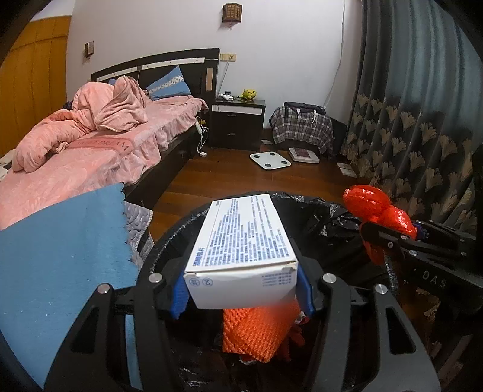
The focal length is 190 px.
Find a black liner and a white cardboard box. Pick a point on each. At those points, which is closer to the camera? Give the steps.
Black liner: at (320, 211), depth ≈ 29.5 cm
White cardboard box: at (241, 247), depth ≈ 9.6 cm
Compare the depths: 9.6 < 29.5
Closer: white cardboard box
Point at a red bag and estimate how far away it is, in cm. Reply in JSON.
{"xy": [377, 208], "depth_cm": 13.9}
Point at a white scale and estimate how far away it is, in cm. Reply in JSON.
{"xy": [270, 158], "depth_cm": 163.0}
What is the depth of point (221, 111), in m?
1.541
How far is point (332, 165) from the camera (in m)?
1.687
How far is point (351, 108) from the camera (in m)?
1.467
